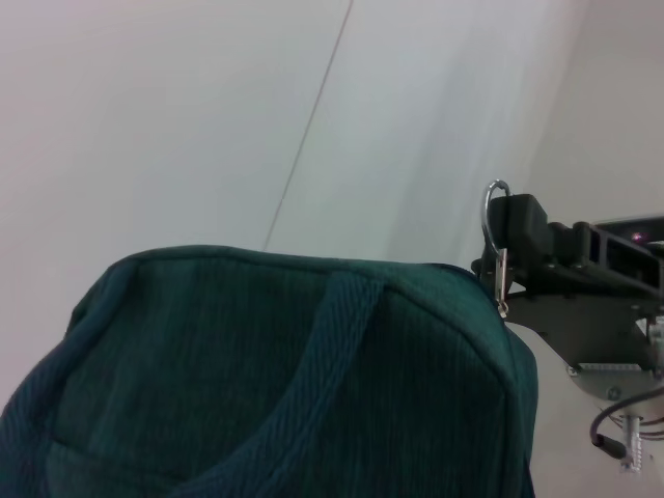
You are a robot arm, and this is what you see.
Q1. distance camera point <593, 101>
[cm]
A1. Around 152 cm.

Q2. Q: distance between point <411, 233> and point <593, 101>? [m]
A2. I get 0.78 m.

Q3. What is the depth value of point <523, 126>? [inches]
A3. It's 54 in away.

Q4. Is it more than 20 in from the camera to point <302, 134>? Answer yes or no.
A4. Yes.

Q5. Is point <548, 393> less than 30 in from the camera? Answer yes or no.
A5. No.

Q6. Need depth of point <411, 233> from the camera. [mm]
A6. Roughly 1021 mm.

